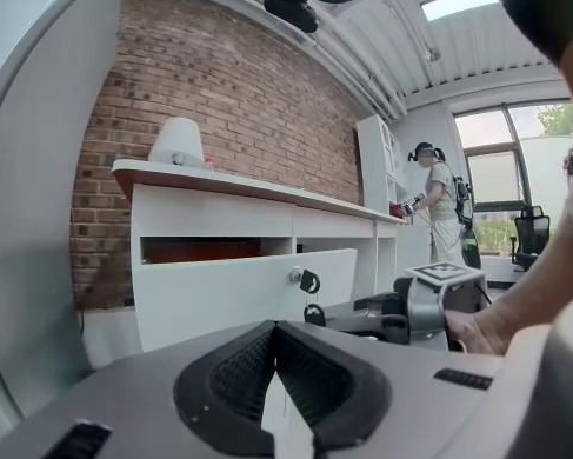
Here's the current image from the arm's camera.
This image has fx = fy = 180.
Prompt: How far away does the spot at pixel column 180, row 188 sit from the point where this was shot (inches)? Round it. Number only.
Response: 10

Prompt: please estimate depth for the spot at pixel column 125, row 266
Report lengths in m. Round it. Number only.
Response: 0.53

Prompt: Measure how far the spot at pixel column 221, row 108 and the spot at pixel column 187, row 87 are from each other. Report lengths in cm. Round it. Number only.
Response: 22

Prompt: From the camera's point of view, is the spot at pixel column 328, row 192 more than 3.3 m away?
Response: No.

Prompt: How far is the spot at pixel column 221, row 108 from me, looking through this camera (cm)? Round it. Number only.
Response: 83

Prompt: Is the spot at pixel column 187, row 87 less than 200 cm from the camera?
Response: Yes.

